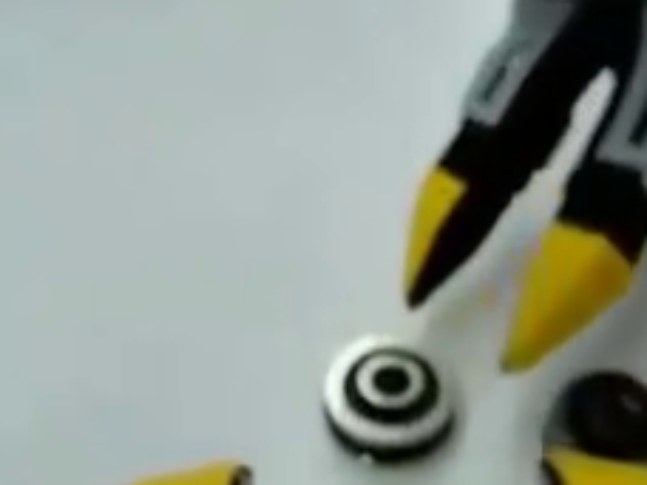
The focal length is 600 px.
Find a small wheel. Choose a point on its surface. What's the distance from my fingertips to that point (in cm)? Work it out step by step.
Where the fingertips would meet: pixel (400, 469), depth ≈ 11.6 cm
Small wheel: pixel (390, 404), depth ≈ 17.5 cm
Forward = object depth − fingertip depth = 17.5 − 11.6 = 5.9 cm
Right of the fingertips ≈ -0.2 cm
Down from the fingertips ≈ 0.8 cm
Total distance = √(forward² + right² + down²) = √(5.9² + (-0.2)² + 0.8²) = 6.0 cm
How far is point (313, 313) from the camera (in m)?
0.230
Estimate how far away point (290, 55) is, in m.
0.415
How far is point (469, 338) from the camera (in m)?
0.222
